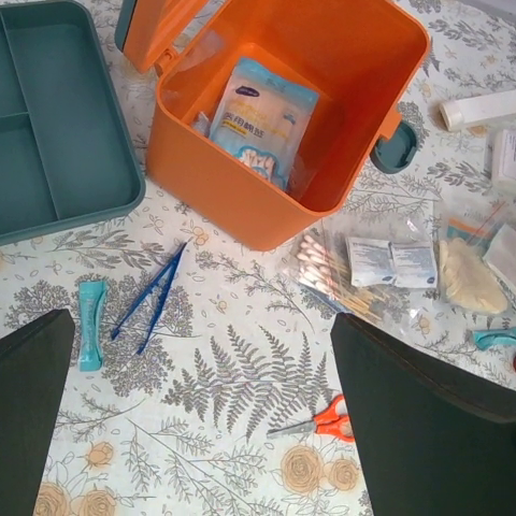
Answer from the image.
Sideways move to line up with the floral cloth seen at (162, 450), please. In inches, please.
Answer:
1.5 inches left
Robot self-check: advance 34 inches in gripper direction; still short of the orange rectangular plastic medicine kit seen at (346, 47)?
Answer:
no
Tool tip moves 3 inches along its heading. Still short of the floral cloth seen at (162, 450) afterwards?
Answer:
no
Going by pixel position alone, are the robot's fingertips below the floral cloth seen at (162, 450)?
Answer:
no
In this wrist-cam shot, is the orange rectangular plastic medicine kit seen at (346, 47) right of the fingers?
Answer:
yes
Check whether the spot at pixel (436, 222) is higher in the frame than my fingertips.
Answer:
yes
